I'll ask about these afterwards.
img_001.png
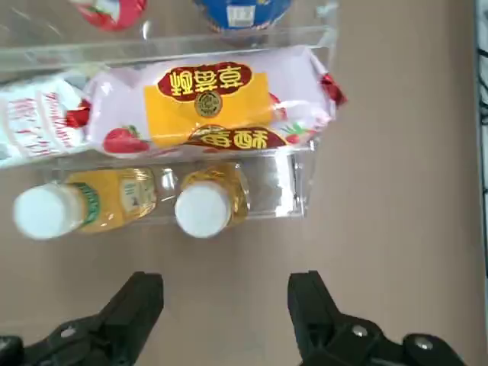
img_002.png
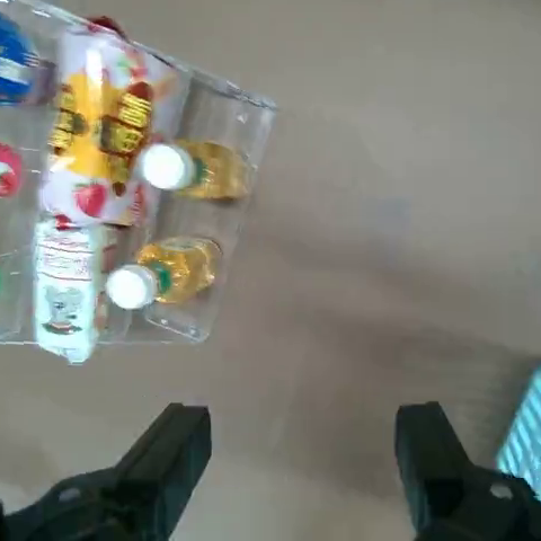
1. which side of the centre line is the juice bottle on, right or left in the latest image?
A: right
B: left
B
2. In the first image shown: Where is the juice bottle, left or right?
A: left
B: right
A
